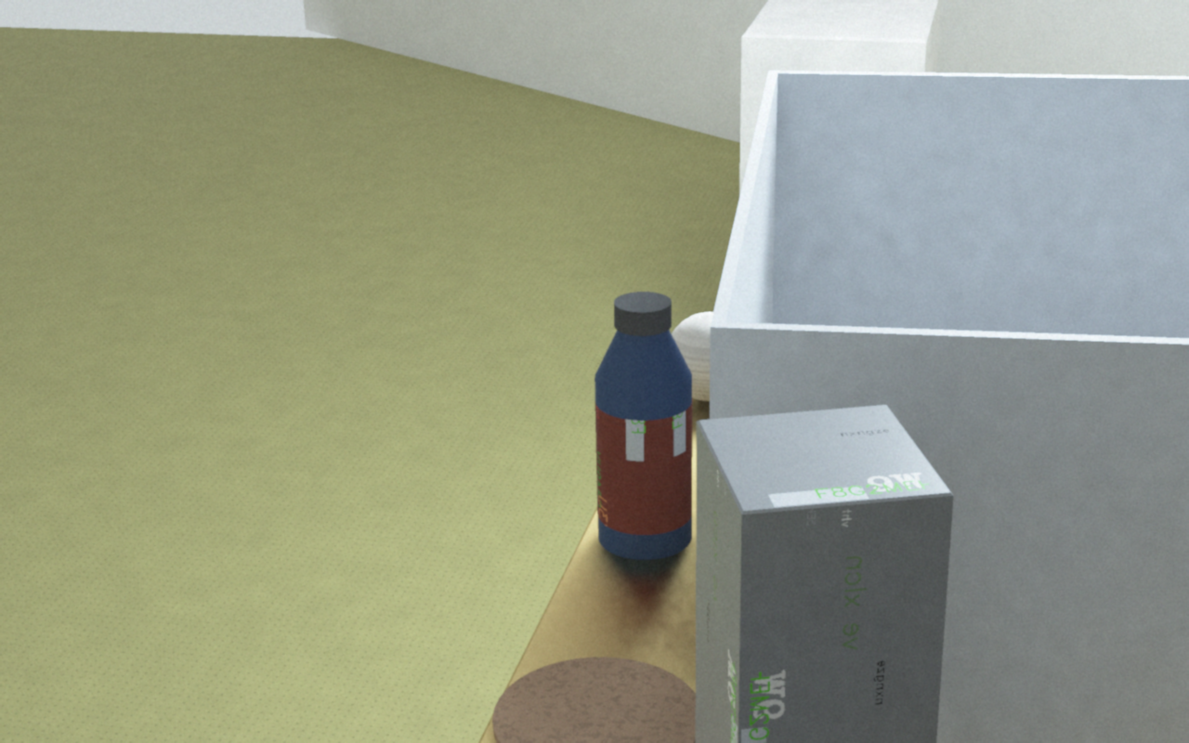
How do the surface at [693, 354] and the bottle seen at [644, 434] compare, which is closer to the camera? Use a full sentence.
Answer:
Between the surface at [693, 354] and the bottle seen at [644, 434], the lens is nearest to the bottle seen at [644, 434].
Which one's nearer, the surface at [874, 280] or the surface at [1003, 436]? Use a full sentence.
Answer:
The nearer to the camera, of the surface at [874, 280] and the surface at [1003, 436], is the surface at [1003, 436].
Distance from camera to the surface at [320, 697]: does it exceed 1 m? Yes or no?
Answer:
yes
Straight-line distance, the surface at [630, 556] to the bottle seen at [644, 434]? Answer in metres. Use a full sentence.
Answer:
The surface at [630, 556] and the bottle seen at [644, 434] sit about 0.074 m from each other.
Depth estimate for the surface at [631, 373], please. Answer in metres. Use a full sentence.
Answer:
In this image, the depth of the surface at [631, 373] is roughly 0.896 m.
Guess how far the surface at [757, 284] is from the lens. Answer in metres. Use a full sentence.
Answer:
From where the picture was taken, the surface at [757, 284] is about 0.875 m away.
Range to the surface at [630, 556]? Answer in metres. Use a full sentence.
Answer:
From where the picture was taken, the surface at [630, 556] is about 0.934 m away.
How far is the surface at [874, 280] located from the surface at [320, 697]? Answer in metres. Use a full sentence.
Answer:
The straight-line distance between the surface at [874, 280] and the surface at [320, 697] is 1.351 m.
